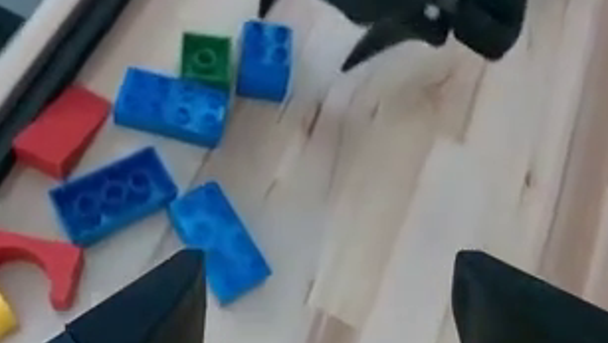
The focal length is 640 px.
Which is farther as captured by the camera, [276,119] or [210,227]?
[276,119]

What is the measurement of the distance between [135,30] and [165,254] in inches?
5.97

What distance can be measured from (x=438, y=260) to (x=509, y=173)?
0.290ft

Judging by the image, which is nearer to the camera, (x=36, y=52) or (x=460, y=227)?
(x=36, y=52)

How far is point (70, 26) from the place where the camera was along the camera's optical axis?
0.388 metres

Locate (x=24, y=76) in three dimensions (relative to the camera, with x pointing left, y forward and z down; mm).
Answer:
(164, 366, -56)

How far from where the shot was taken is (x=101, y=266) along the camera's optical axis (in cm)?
35.4

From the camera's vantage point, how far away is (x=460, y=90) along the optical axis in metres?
0.466

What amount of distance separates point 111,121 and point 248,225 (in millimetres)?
105

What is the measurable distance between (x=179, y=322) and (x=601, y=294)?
0.415m

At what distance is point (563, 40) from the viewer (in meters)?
0.511

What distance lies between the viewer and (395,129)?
439 mm

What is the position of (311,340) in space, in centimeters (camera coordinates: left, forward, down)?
(-0.4, 37.1, 9.7)

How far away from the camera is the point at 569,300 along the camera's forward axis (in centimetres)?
8.3

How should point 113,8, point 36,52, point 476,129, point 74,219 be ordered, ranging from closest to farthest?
point 74,219, point 36,52, point 113,8, point 476,129

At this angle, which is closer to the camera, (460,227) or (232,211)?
(232,211)

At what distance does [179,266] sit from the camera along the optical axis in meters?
0.094

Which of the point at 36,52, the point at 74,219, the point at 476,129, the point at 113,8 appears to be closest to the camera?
the point at 74,219

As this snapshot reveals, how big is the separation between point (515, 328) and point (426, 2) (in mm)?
283

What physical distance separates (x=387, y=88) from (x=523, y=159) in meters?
0.109

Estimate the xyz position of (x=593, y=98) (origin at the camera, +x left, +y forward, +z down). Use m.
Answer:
(-0.219, 0.496, -0.056)

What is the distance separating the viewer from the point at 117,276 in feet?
1.163

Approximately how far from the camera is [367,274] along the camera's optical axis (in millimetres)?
395
